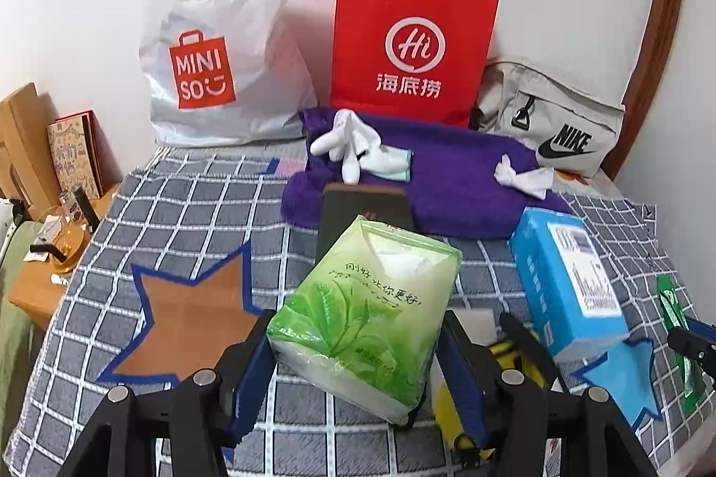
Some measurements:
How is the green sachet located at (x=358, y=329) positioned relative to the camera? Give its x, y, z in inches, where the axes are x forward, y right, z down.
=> (3.8, 0.0, 1.2)
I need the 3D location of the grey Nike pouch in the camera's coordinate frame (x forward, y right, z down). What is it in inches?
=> (17.1, 14.5, -7.7)
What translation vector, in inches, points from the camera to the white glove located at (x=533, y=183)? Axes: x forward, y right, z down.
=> (15.3, 9.8, -3.0)
